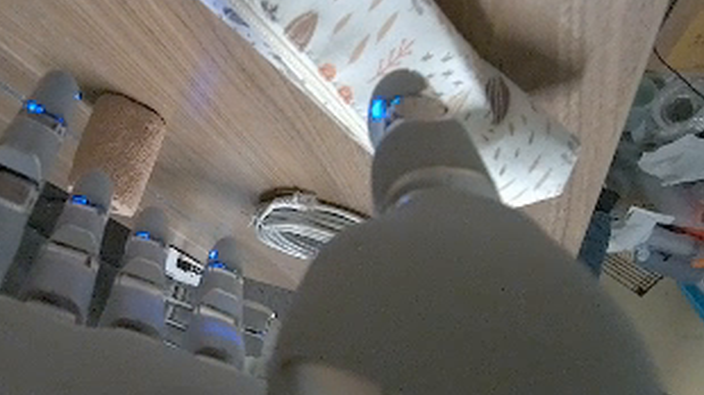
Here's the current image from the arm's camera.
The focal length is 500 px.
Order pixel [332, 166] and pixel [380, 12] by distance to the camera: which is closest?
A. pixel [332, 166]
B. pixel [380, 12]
B. pixel [380, 12]
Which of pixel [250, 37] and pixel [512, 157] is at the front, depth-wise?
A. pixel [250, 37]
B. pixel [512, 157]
A. pixel [250, 37]
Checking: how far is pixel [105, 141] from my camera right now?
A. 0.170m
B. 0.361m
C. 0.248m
B. 0.361m
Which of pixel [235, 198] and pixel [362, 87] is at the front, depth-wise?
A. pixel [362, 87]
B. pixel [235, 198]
A. pixel [362, 87]
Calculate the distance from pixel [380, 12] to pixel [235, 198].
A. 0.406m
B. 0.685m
A. 0.406m
